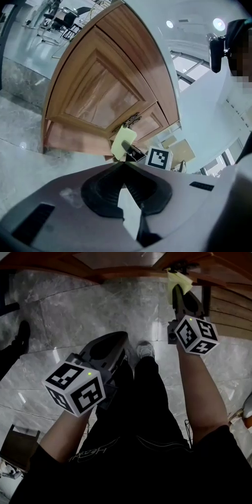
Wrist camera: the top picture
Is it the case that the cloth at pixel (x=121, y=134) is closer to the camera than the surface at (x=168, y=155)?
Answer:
No.
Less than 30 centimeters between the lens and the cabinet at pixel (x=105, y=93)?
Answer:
Yes.
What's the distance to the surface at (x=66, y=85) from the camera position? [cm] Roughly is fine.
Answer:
13
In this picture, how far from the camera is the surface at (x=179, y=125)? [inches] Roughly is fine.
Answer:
67
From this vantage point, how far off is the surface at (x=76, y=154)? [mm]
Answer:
506
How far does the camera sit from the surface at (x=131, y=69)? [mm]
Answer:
151
